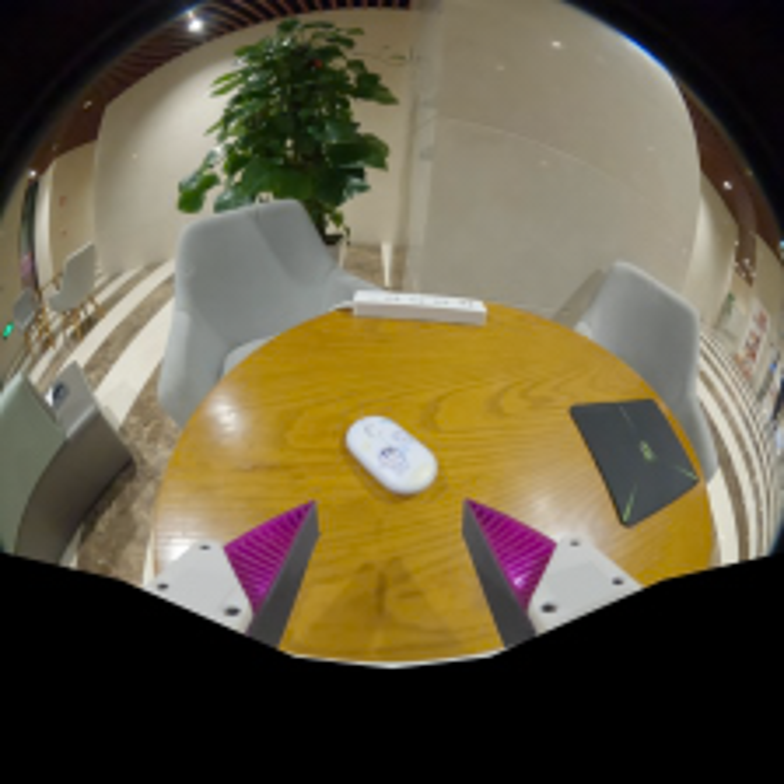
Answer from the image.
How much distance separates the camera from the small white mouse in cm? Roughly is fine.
About 30 cm
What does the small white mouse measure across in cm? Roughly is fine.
About 6 cm
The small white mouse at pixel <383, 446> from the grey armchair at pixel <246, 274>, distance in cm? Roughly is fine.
About 87 cm
